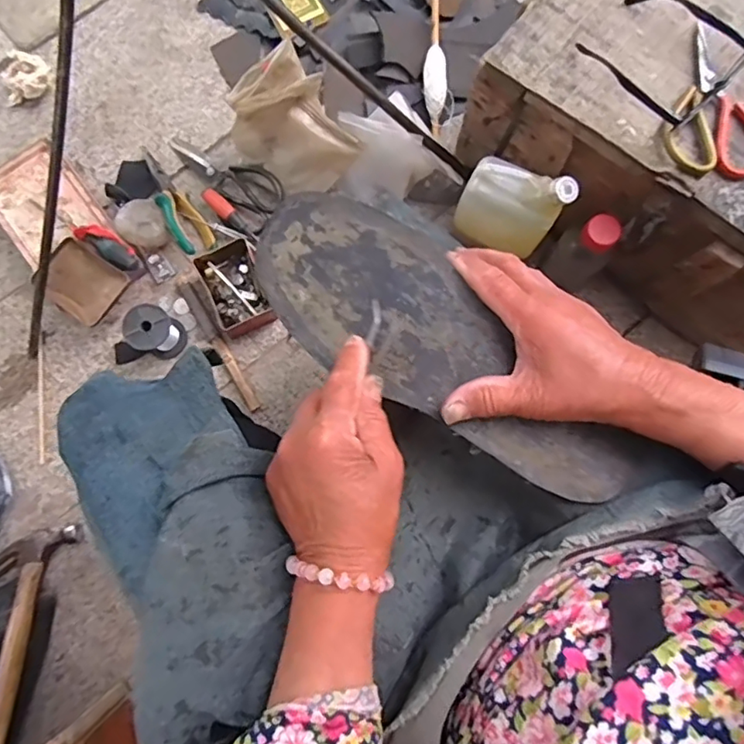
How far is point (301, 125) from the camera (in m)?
0.696
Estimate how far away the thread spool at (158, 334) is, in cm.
74.5
